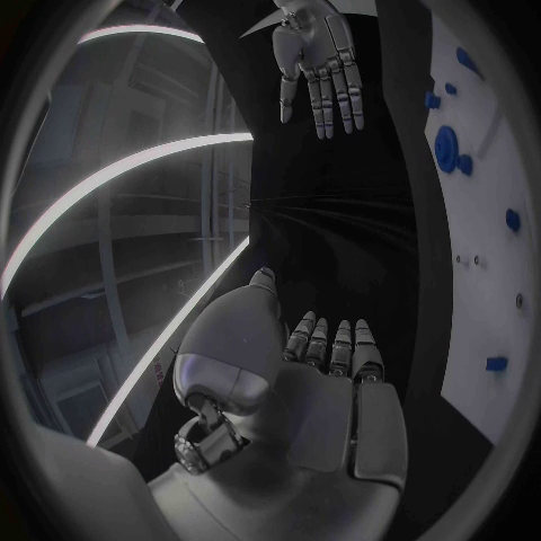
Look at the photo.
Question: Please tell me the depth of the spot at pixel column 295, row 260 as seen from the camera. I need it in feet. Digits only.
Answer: 3.4

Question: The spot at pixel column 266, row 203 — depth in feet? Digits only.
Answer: 4.5

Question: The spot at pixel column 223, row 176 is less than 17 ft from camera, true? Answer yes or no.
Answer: yes

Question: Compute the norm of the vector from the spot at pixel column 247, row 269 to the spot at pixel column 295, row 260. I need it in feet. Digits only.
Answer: 1.6

